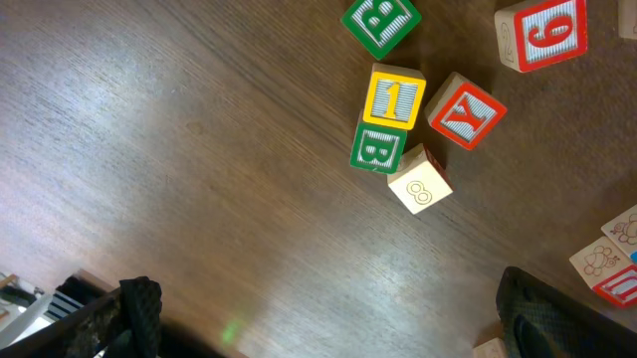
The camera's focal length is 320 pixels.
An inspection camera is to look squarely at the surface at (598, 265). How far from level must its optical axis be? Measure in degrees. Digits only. 8
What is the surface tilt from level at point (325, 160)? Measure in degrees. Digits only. 0
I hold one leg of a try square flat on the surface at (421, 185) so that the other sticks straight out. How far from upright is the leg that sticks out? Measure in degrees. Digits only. 0
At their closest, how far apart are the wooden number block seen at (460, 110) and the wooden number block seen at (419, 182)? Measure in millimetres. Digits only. 16
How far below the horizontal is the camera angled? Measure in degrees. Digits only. 60
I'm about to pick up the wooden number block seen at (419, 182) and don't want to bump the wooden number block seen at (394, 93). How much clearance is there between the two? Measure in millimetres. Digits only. 21
